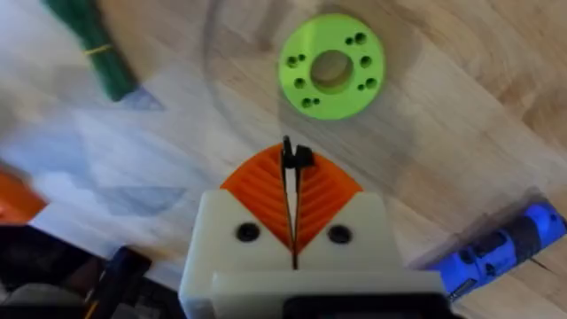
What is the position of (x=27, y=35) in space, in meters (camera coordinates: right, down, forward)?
(-0.229, -0.106, 0.286)

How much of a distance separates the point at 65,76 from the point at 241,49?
171 mm

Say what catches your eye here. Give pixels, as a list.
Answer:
- small black screw (295,159)

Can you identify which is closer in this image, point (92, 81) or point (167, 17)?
point (167, 17)

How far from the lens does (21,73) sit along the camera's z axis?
305 millimetres

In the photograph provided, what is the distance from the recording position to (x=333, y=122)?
321 millimetres

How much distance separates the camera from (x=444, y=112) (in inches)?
12.34

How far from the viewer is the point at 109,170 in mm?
358

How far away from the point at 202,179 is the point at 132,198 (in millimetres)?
90

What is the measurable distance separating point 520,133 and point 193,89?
0.323m

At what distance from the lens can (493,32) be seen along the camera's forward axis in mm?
275

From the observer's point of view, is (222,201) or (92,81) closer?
(222,201)

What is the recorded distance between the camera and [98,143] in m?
0.341

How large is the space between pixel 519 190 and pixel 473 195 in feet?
0.161

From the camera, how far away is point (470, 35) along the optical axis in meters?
0.276

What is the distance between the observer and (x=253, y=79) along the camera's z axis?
0.301 meters

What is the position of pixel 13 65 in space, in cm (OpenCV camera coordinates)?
(-25.4, -8.4, 30.1)

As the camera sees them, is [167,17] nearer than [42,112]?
Yes
